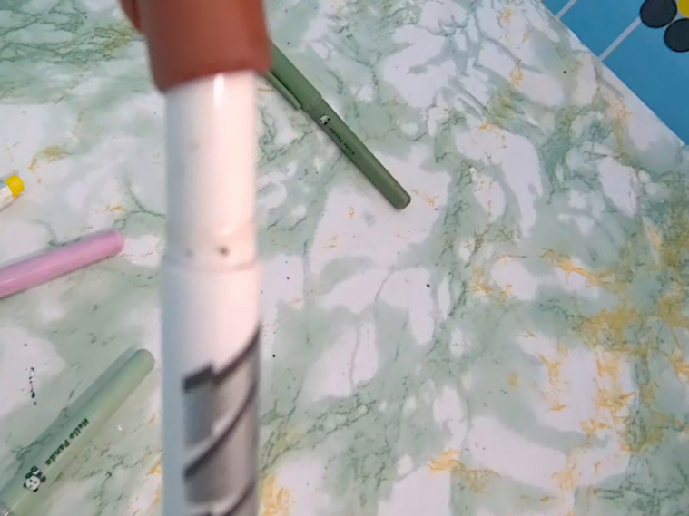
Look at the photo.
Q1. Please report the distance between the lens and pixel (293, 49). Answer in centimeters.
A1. about 40.4 centimeters

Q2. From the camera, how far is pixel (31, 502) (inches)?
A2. about 8.2 inches

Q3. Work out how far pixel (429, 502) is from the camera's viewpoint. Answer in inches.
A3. about 12.0 inches

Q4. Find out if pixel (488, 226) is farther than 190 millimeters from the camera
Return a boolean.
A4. true

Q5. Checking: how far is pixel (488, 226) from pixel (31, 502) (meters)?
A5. about 0.309 meters

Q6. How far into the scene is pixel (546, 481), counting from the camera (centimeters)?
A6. about 34.7 centimeters

